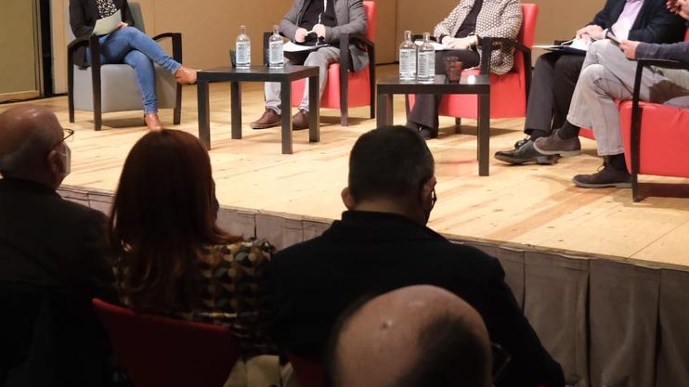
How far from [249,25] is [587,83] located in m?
6.15

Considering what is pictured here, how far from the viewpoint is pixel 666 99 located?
14.1 ft

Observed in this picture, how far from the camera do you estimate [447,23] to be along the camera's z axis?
6.37 metres

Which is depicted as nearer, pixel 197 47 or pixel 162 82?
pixel 162 82

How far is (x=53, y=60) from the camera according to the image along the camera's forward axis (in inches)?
325

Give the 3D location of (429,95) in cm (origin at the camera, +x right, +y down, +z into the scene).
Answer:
(47, -55, 585)

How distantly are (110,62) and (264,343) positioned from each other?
4.71 m

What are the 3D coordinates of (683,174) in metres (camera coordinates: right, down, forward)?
(1.35, -0.07, 4.19)

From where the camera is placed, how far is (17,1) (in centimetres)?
791

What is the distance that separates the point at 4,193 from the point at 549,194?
2554 mm

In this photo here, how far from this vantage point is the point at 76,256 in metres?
2.37

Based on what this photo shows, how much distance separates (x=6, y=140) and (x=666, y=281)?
1.89 meters

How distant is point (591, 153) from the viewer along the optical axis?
18.2 ft

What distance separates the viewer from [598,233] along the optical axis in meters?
3.59

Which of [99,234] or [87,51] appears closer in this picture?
[99,234]

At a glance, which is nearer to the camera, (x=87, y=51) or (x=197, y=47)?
(x=87, y=51)

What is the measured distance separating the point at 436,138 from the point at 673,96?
1.92 m

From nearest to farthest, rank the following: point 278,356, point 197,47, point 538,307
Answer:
1. point 278,356
2. point 538,307
3. point 197,47

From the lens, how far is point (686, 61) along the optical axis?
412 centimetres

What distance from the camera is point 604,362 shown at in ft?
10.6

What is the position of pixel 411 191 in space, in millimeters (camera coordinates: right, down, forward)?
(131, -4, 2045)

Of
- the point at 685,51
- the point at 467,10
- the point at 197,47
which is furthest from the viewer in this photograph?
the point at 197,47

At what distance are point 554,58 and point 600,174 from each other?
0.90 meters
